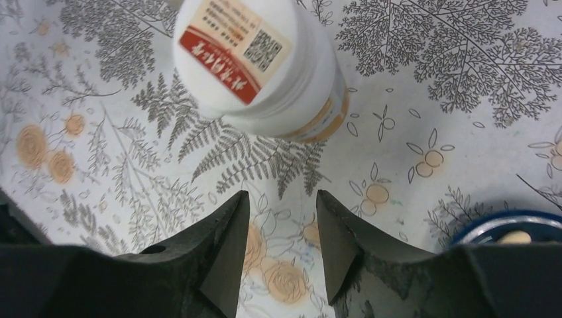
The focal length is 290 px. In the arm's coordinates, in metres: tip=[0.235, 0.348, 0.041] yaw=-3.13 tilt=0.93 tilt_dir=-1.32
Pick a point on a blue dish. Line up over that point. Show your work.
Blue dish: at (539, 223)
Where the gripper would land: (299, 191)
Gap right in the image ≈ 0.119 m
Gap up in the image ≈ -0.011 m
Image right, in the arm's axes = (cos(yaw), sin(yaw)) = (cos(-3.13), sin(-3.13)) = (-1.000, -0.012)
Image up, in the arm's axes = (-sin(yaw), cos(yaw)) = (0.012, -1.000)
Move = gap right × image right + gap up × image up = 0.119 × (-1.000, -0.012) + (-0.011) × (0.012, -1.000) = (-0.119, 0.010) m
New position = tip + move = (0.235, 0.348) + (-0.119, 0.010) = (0.116, 0.358) m
Length of the move = √((-0.119)² + 0.010²) = 0.119 m
Lined up before moving (within 0.02 m)? 0.119 ≥ 0.02, so no
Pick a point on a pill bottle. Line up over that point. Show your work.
Pill bottle: at (256, 62)
Where the gripper would land: (299, 191)
Gap right in the image ≈ 0.017 m, ignoring height (the point only appears left of the landing spot because of the viewpoint)
Gap up in the image ≈ 0.044 m
Image right, in the arm's axes = (cos(yaw), sin(yaw)) = (cos(-3.13), sin(-3.13)) = (-1.000, -0.012)
Image up, in the arm's axes = (-sin(yaw), cos(yaw)) = (0.012, -1.000)
Move = gap right × image right + gap up × image up = 0.017 × (-1.000, -0.012) + 0.044 × (0.012, -1.000) = (-0.016, -0.044) m
New position = tip + move = (0.235, 0.348) + (-0.016, -0.044) = (0.219, 0.304) m
Length of the move = √((-0.016)² + (-0.044)²) = 0.047 m
Lined up before moving (within 0.02 m)? 0.047 ≥ 0.02, so no
